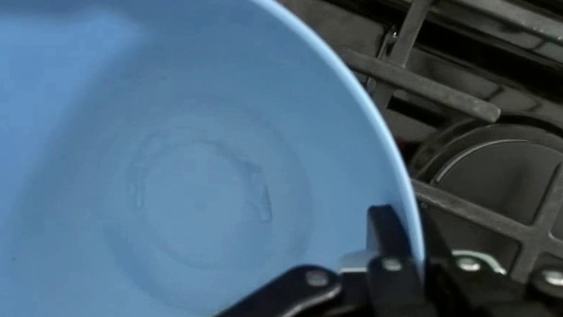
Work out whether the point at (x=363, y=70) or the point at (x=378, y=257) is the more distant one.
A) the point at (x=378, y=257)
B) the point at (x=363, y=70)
B

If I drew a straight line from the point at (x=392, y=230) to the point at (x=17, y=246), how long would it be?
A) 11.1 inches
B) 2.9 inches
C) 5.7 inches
C

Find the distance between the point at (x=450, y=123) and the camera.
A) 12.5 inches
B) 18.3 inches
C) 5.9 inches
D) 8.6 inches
A

